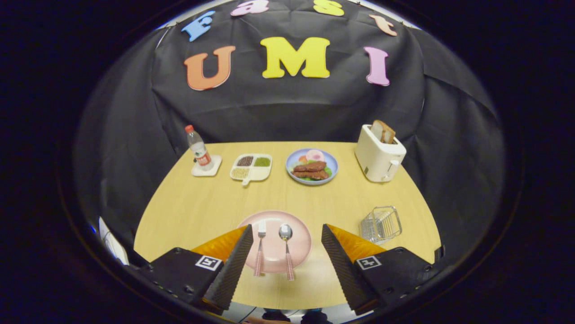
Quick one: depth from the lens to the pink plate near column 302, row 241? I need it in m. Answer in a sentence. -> Looking through the camera, the pink plate near column 302, row 241 is about 0.329 m away.
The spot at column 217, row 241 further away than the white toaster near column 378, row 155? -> no
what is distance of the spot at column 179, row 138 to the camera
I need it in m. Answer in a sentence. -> The camera is separated from the spot at column 179, row 138 by 0.776 m.
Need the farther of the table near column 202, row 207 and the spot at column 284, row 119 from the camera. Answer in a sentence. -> Of the table near column 202, row 207 and the spot at column 284, row 119, the more distant from the viewpoint is the spot at column 284, row 119.
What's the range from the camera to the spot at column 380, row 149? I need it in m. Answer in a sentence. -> The camera is separated from the spot at column 380, row 149 by 0.414 m.
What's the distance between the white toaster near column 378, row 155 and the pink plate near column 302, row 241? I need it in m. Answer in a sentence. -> In the real scene, the white toaster near column 378, row 155 and the pink plate near column 302, row 241 are separated by 0.389 m, point to point.
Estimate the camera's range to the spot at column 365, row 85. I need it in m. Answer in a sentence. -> In this image, the depth of the spot at column 365, row 85 is roughly 0.615 m.
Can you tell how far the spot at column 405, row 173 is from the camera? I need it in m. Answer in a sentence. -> The spot at column 405, row 173 sits 0.532 m from the camera.
